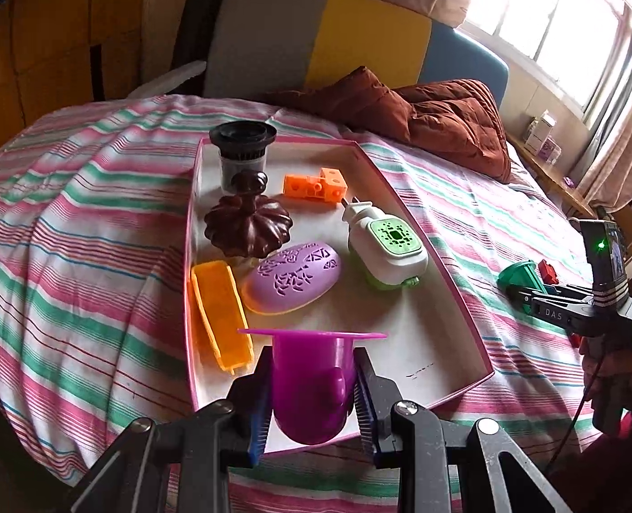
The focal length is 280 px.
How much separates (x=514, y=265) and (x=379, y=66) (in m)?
0.837

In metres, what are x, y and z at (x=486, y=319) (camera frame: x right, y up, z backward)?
(0.156, -0.054, -0.212)

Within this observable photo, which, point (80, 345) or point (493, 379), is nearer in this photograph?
point (80, 345)

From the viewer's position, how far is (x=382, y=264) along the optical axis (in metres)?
0.184

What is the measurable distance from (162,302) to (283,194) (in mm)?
147

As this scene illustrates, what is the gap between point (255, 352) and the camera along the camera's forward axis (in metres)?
0.161

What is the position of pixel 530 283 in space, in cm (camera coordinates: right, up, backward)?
(25.1, -2.5, -25.1)

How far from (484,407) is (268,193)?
0.271 metres

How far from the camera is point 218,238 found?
7.02 inches

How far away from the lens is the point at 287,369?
8.6 centimetres

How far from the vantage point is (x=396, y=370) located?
0.171 meters

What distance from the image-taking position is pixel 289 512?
0.103m

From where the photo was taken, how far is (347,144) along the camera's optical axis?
323 mm

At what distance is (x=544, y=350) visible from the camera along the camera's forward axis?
0.220m

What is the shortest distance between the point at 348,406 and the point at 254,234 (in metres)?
0.126

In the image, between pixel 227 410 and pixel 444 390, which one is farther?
pixel 444 390

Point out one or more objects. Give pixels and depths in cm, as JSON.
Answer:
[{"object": "purple flanged cup", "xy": [311, 386], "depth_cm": 8.3}]

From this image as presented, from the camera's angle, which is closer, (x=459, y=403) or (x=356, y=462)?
(x=356, y=462)
